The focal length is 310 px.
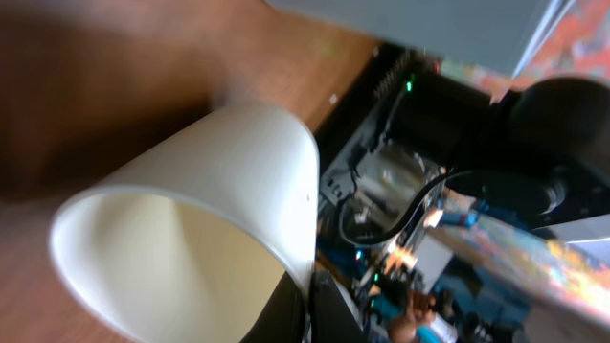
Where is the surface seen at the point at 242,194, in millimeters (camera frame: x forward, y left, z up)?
(78, 16, -6)

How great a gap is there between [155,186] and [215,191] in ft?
0.045

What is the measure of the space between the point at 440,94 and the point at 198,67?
16.6cm

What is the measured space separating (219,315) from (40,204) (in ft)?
0.242

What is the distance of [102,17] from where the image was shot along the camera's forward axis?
8.9 cm

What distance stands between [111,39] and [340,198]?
18.3 centimetres

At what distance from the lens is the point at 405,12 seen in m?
0.086

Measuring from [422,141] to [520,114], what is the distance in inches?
2.30

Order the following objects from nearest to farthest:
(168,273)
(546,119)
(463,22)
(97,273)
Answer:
(463,22) → (97,273) → (168,273) → (546,119)

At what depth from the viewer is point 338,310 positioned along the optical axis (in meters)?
0.066

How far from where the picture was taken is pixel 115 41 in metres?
0.095

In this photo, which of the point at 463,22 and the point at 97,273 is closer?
the point at 463,22

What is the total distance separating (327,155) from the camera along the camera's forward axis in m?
0.223

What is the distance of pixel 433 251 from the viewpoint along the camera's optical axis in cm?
301.1

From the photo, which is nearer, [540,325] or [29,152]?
[29,152]

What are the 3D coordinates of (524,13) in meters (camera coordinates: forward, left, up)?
(0.066, -0.047, 0.034)

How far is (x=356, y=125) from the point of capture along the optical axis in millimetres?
220

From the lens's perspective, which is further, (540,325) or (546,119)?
(540,325)

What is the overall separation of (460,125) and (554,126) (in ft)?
0.168

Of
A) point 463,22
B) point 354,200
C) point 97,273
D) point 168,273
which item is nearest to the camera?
point 463,22

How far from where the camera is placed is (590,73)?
2.293 feet

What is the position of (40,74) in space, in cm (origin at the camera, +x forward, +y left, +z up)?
(8.6, 7.3, 2.7)

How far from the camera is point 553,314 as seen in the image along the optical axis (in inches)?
99.30
